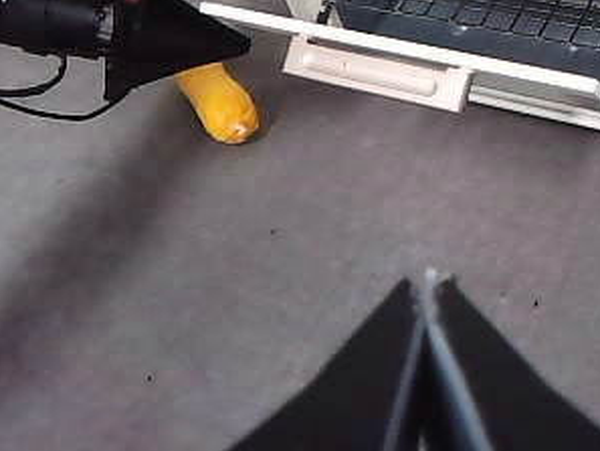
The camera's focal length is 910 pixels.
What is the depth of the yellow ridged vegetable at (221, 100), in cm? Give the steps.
True span ≈ 4.3 cm
Edge pixels: (199, 115), (243, 87)
Span in pixels = √((243 − 199)² + (115 − 87)²) = 52 px
Distance = focal length × true span ÷ span in pixels = 910 × 4.3 ÷ 52 = 75.2 cm
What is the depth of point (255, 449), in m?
0.083
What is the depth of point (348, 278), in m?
0.659
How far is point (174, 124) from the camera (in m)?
0.798
